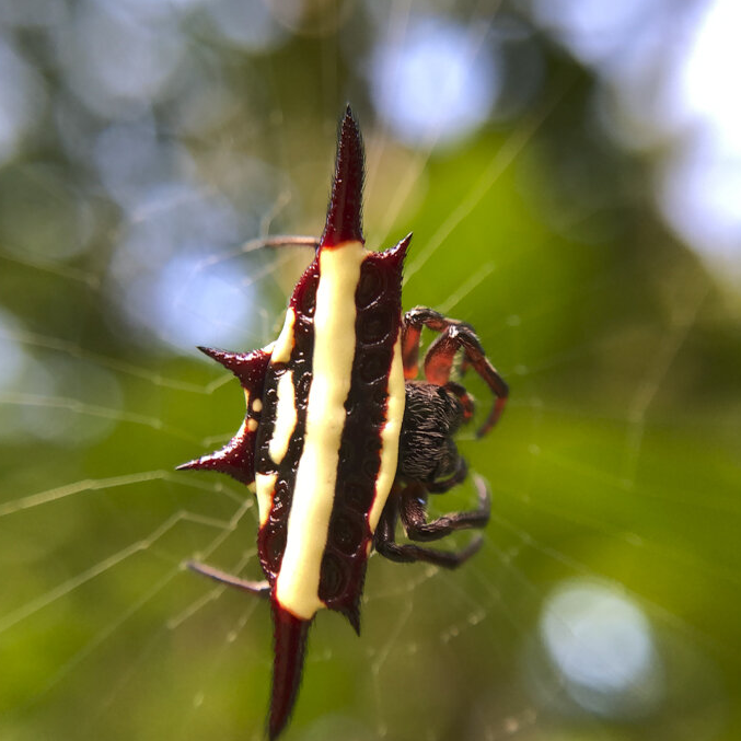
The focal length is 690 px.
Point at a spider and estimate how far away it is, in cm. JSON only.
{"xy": [345, 428], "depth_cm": 1.5}
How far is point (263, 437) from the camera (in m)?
0.016
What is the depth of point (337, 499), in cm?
1.5
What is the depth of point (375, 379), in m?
0.015
